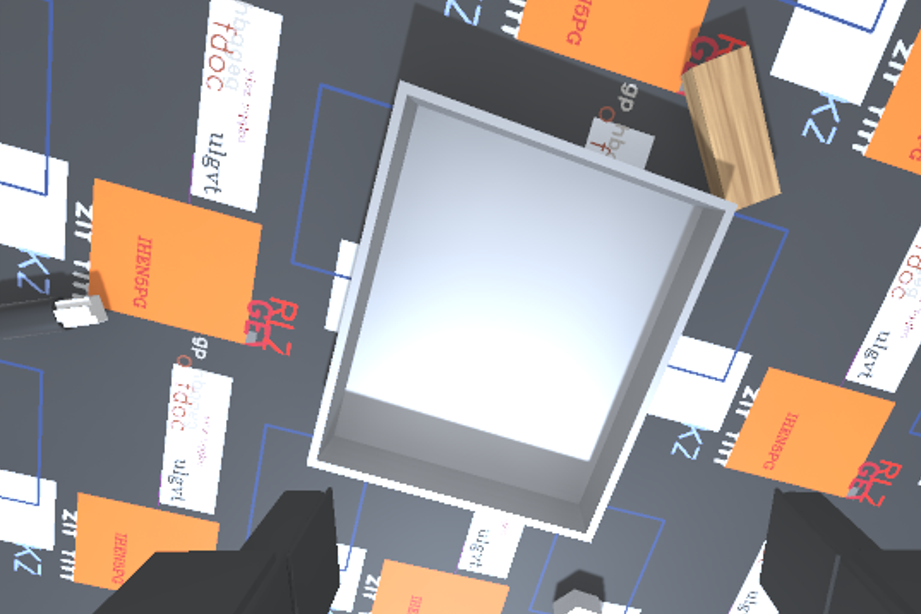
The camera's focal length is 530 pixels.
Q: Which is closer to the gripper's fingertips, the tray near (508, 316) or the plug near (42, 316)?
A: the tray
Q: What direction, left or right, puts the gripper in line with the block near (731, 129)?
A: right
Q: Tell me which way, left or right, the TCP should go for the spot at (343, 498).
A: left
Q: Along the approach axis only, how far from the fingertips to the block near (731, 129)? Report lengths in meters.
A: about 0.128 metres
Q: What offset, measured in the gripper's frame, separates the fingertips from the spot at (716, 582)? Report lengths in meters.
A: right by 0.105 metres; down by 0.135 metres; forward by 0.146 metres
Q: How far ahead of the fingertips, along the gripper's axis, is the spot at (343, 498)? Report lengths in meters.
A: about 0.145 metres
